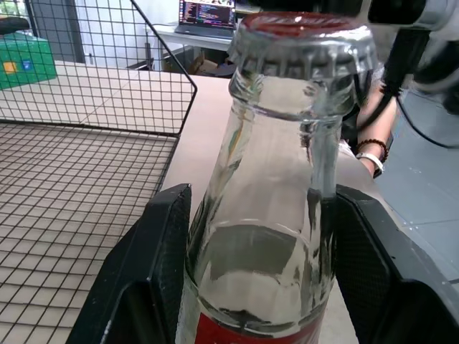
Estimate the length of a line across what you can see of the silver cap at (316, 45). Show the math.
Real size ≈ 3.6 cm
Opposite edges: (230, 45), (374, 45)
Apparent size = 374 − 230 = 144 px
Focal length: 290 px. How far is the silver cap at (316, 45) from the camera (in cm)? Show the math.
Depth = focal length × real size ÷ apparent size = 290 × 3.6 ÷ 144 = 7.2 cm
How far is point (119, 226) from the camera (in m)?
0.247
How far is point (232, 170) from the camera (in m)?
0.083
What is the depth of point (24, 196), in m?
0.270
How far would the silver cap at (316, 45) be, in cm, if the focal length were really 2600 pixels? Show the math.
Depth = focal length × real size ÷ apparent size = 2600 × 3.6 ÷ 144 = 65.0 cm
